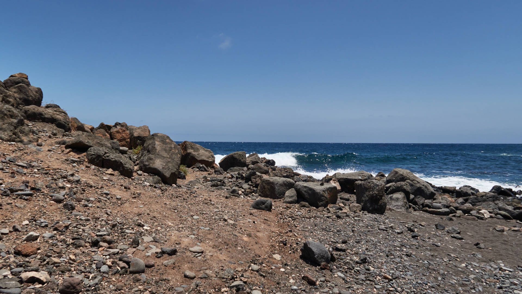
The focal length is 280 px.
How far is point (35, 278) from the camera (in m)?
3.42
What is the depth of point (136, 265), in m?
4.12
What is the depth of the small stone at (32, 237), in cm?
412.1
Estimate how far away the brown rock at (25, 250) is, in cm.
385.2
